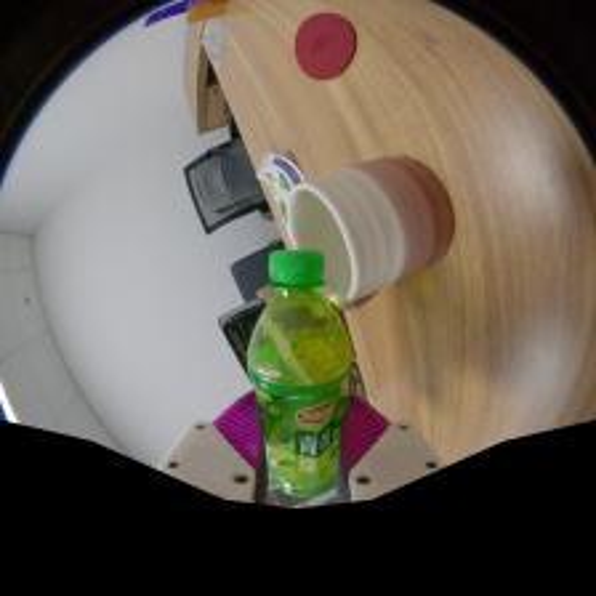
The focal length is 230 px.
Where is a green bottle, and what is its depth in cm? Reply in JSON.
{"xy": [301, 373], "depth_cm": 9.3}
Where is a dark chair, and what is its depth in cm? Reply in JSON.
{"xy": [227, 184], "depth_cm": 91.2}
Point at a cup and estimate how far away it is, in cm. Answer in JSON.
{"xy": [360, 222], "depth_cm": 9.6}
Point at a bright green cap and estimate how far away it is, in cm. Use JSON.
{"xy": [294, 267], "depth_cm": 9.8}
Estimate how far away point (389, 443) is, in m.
0.079
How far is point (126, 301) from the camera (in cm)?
123.9
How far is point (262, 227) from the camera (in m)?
1.466
